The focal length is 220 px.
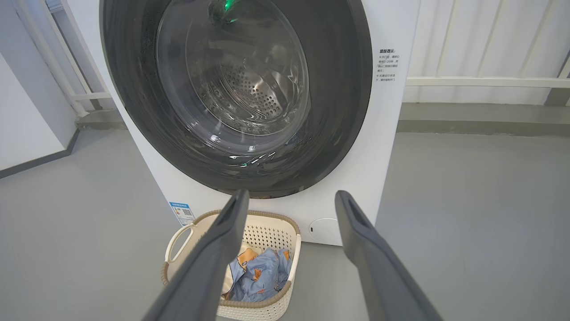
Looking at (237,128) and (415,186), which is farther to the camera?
(415,186)

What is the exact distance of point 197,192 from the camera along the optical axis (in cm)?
59.3

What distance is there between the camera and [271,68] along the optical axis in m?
0.415

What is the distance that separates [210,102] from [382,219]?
23.09 inches

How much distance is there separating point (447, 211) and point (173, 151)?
795mm

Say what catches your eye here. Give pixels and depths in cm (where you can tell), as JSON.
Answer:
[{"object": "door", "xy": [129, 88], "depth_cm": 41.6}, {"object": "white wall", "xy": [26, 112]}, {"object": "basket", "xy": [271, 234], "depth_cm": 57.9}]

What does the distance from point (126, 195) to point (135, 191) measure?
3.2cm

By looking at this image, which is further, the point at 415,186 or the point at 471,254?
the point at 415,186

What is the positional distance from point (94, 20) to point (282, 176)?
1.437 ft

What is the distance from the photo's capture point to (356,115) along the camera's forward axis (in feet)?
1.088

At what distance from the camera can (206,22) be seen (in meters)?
0.379

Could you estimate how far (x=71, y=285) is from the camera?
1.887 ft

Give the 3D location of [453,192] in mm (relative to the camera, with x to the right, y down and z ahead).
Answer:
(581, 112, 742)

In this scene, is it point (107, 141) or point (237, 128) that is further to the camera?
point (107, 141)

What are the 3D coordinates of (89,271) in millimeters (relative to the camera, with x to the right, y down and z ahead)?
(-555, 320, 609)

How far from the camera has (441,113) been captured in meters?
1.084

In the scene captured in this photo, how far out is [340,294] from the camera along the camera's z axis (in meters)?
0.508

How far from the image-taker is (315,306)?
49.0 cm
